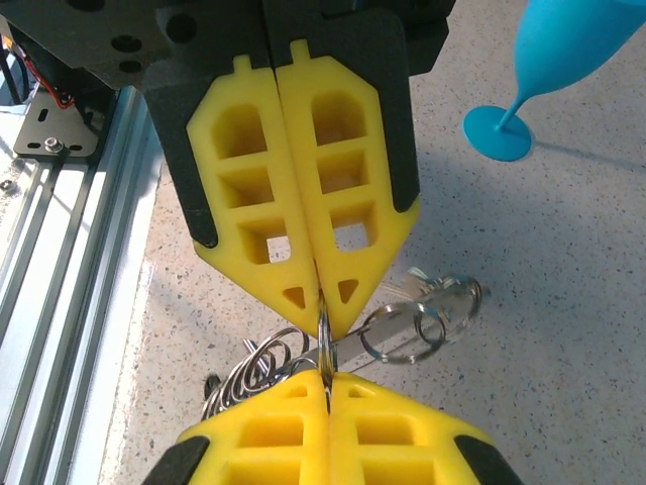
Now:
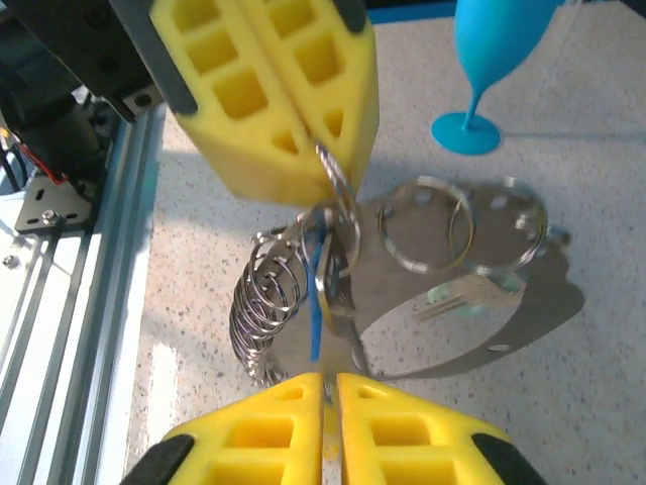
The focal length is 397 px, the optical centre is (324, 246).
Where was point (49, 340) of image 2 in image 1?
[45, 279]
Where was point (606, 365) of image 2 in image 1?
[569, 402]
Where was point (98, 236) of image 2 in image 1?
[102, 174]
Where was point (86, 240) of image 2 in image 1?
[89, 176]
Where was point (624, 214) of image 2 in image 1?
[628, 256]
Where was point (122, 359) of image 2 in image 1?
[117, 312]
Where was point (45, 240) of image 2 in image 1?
[46, 169]
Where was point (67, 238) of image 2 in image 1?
[69, 171]
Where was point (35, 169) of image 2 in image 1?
[39, 83]
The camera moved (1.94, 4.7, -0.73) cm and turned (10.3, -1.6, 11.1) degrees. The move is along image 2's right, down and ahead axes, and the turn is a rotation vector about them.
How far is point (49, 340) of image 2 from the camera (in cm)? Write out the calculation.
Same point in image 1: (45, 279)
Lens distortion: small
Without the rotation = (45, 279) rotated by (-10.3, 1.6, -11.1) degrees = (68, 405)
Shift in y = 405 - 340 = 65 px
Pixels from centre = 405 - 246 = 159 px
Depth = (focal length * move down - pixels from centre * move ahead) / shift = (397 * 4.7 - 159 * (-0.73)) / 65 = (1865.9 - (-116.07)) / 65 = 1981.97 / 65 = 30.5 cm
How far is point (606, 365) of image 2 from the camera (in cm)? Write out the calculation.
Same point in image 1: (569, 402)
Lens distortion: small
Without the rotation = (569, 402) rotated by (-10.3, 1.6, -11.1) degrees = (641, 436)
Shift in y = 436 - 365 = 71 px
Pixels from centre = 436 - 246 = 190 px
Depth = (focal length * move down - pixels from centre * move ahead) / shift = (397 * 4.7 - 190 * (-0.73)) / 71 = (1865.9 - (-138.7)) / 71 = 2004.6 / 71 = 28.2 cm
